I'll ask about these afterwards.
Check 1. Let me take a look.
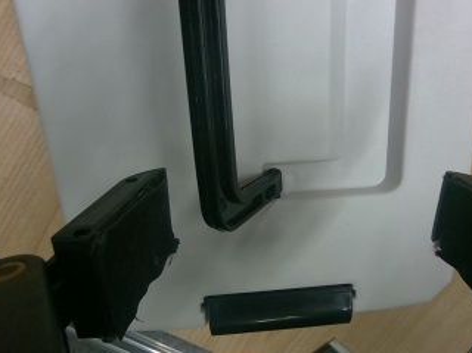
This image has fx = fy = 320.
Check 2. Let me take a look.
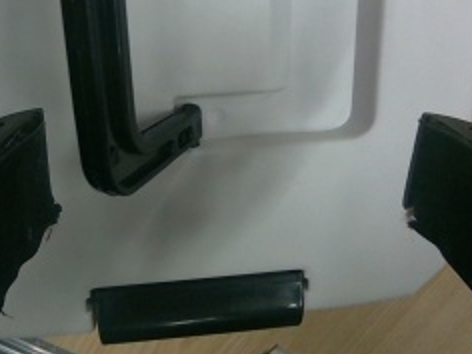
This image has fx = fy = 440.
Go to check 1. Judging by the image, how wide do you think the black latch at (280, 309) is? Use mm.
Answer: 18
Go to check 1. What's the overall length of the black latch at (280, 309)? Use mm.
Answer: 70
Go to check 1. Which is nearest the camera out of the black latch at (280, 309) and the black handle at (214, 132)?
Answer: black handle
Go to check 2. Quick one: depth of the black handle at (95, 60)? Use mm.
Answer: 81
